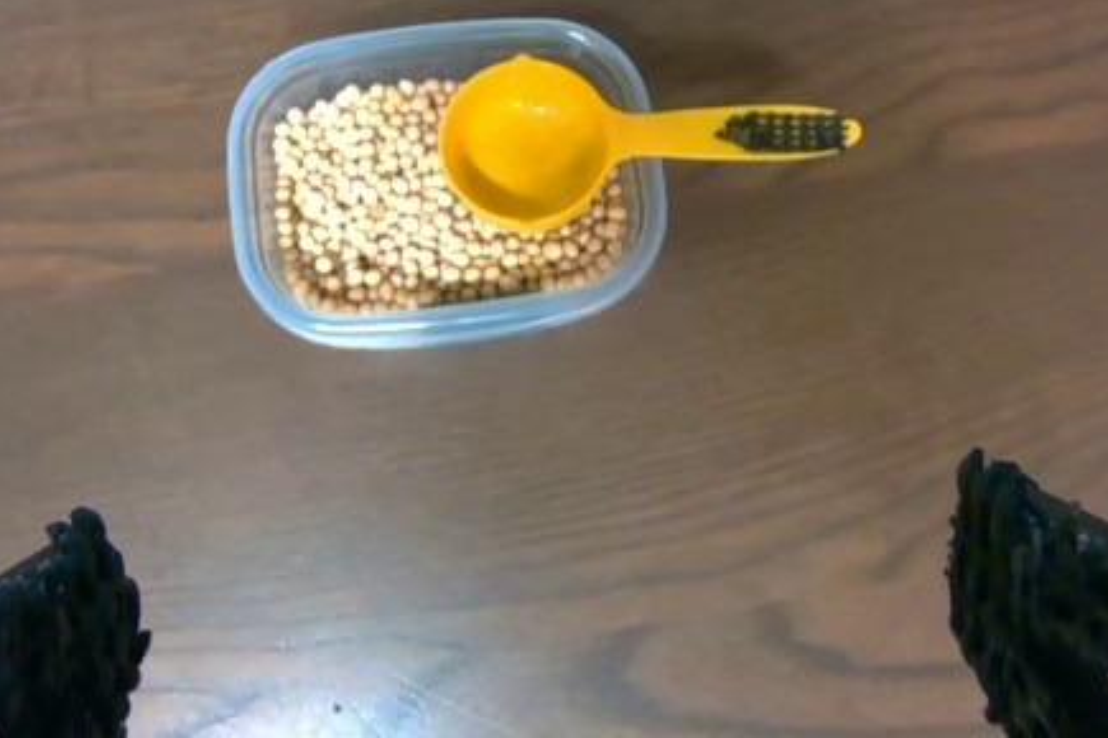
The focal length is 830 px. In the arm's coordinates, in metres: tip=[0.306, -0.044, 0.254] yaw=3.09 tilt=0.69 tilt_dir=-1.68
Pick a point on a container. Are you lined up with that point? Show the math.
Container: at (449, 49)
Going straight down, the gripper lands at: (483, 519)
Gap right in the image ~ -0.016 m
Gap up in the image ~ 0.177 m
Image right, in the arm's axes = (cos(yaw), sin(yaw)) = (cos(3.09), sin(3.09)) = (-0.999, 0.052)
Image up, in the arm's axes = (-sin(yaw), cos(yaw)) = (-0.052, -0.999)
Move = gap right * image right + gap up * image up = -0.016 * (-0.999, 0.052) + 0.177 * (-0.052, -0.999) = (0.007, -0.178) m
Target = tip + move = (0.306, -0.044) + (0.007, -0.178) = (0.313, -0.222) m
Distance to move = sqrt(0.007**2 + (-0.178)**2) = 0.178 m
Lined up (within 0.02 m)? 0.178 >= 0.02, so no
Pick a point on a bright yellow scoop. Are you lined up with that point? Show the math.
Bright yellow scoop: at (533, 136)
Going straight down, the gripper lands at: (483, 519)
Gap right in the image ~ 0.017 m
Gap up in the image ~ 0.144 m
Image right, in the arm's axes = (cos(yaw), sin(yaw)) = (cos(3.09), sin(3.09)) = (-0.999, 0.052)
Image up, in the arm's axes = (-sin(yaw), cos(yaw)) = (-0.052, -0.999)
Move = gap right * image right + gap up * image up = 0.017 * (-0.999, 0.052) + 0.144 * (-0.052, -0.999) = (-0.024, -0.143) m
Target = tip + move = (0.306, -0.044) + (-0.024, -0.143) = (0.282, -0.187) m
Distance to move = sqrt((-0.024)**2 + (-0.143)**2) = 0.145 m
Lined up (within 0.02 m)? 0.145 >= 0.02, so no
